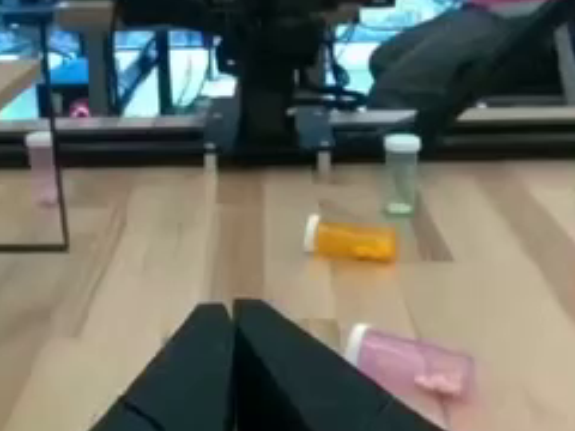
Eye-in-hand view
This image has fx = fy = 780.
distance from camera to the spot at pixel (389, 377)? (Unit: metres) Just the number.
0.428
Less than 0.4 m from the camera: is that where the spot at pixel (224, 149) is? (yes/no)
no
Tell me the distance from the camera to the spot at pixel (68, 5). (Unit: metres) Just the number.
2.049
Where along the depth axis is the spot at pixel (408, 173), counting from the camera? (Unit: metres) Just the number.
0.644
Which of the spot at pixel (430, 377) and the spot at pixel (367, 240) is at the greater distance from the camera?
spot at pixel (367, 240)
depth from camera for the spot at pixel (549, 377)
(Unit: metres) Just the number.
0.440
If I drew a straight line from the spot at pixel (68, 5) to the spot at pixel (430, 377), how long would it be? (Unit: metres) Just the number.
1.878
